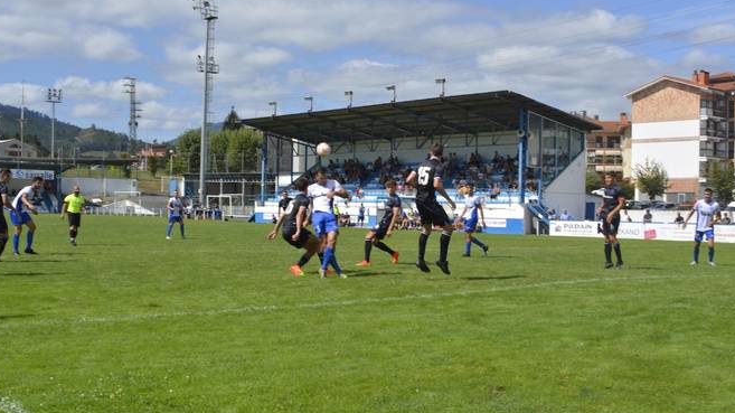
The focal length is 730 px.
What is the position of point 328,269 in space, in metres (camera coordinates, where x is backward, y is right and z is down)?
(-14.51, -0.77, 1.24)

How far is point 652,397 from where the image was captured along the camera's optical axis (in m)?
5.62

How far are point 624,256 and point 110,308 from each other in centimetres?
1658

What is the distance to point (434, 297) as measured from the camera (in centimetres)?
1047

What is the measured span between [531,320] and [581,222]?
1467 inches

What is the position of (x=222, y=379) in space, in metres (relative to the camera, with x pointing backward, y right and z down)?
(-5.96, -1.18, 1.41)

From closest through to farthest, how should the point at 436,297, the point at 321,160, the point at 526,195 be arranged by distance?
the point at 436,297 → the point at 526,195 → the point at 321,160

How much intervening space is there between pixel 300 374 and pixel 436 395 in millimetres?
1236

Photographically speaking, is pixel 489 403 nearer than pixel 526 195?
Yes

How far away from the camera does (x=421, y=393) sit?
5646 mm

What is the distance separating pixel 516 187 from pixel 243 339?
1834 inches

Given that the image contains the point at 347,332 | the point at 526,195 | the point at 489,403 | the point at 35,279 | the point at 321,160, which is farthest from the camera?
the point at 321,160

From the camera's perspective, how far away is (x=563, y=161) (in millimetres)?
55672

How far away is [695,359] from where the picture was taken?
672 cm

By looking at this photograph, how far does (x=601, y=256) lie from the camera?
21.6m

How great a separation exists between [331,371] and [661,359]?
119 inches

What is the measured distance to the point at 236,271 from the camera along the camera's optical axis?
47.4 feet

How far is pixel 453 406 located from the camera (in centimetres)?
534

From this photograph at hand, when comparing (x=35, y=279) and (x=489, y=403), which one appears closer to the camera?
(x=489, y=403)

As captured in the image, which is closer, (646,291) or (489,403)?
(489,403)

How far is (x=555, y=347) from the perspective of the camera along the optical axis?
716 cm

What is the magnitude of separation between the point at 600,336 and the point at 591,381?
5.80 feet

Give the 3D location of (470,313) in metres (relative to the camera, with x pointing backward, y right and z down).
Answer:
(-9.05, 1.27, 1.32)
